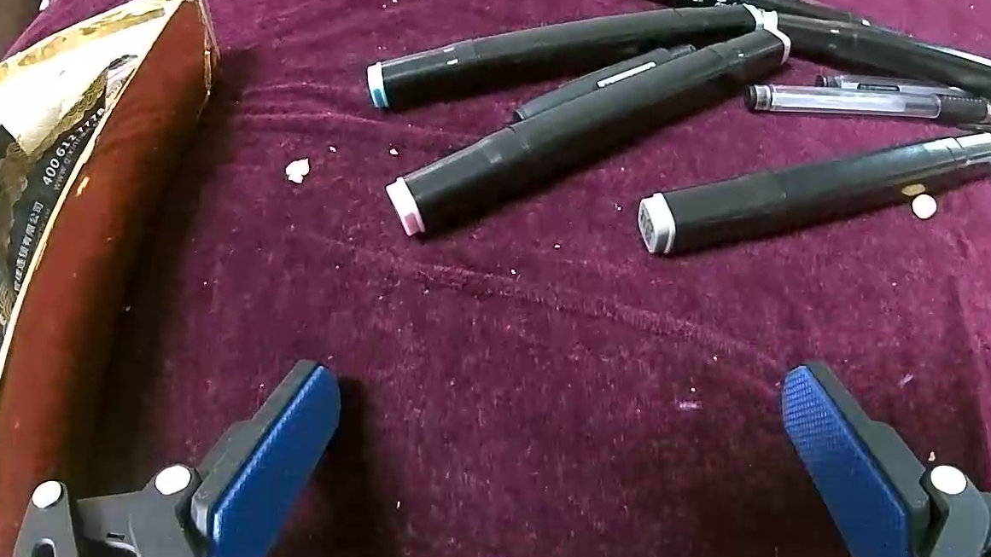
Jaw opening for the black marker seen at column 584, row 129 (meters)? Looks like 0.018 m.
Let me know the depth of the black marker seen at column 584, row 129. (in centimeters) Close to 14.8 cm.
